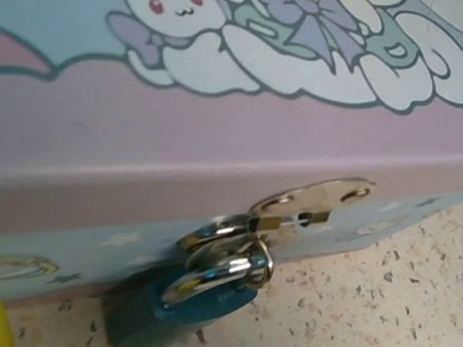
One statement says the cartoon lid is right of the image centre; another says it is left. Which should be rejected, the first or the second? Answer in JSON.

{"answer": "the first"}

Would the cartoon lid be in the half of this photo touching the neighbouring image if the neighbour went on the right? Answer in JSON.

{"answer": "no"}

